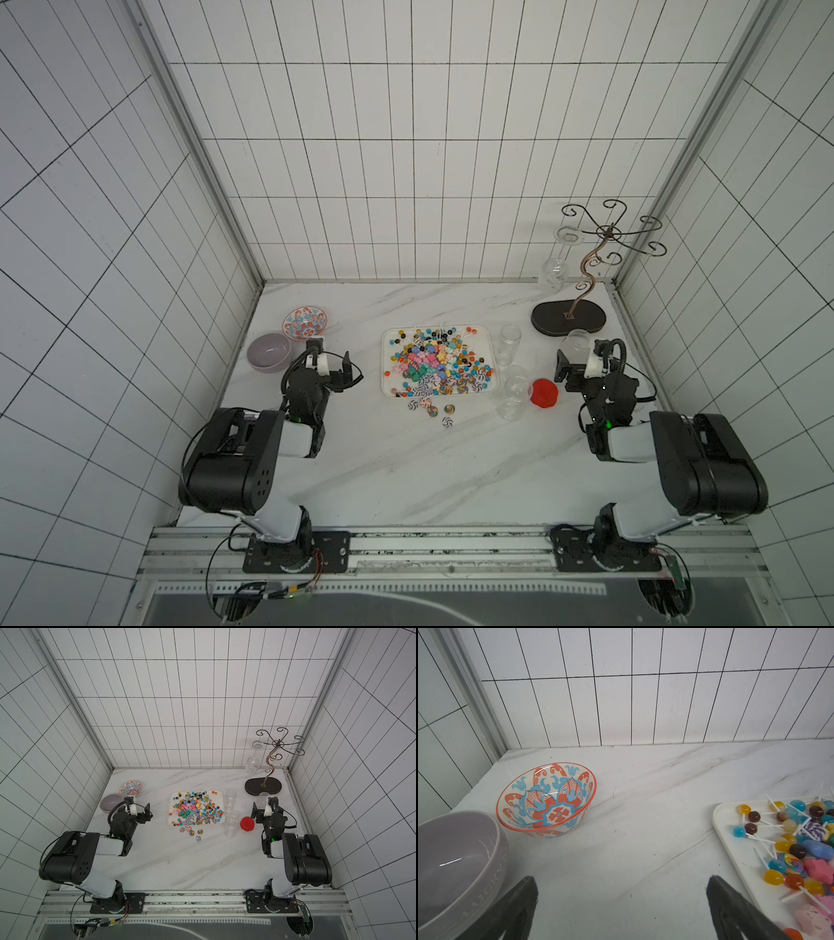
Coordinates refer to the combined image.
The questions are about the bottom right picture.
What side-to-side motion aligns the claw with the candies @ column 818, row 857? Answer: 21.6 cm to the right.
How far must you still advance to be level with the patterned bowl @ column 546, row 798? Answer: 15.9 cm.
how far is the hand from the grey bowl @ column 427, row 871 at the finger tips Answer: 19.6 cm.
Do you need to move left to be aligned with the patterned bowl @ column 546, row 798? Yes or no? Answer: Yes.
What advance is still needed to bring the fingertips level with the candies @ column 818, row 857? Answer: 7.2 cm.
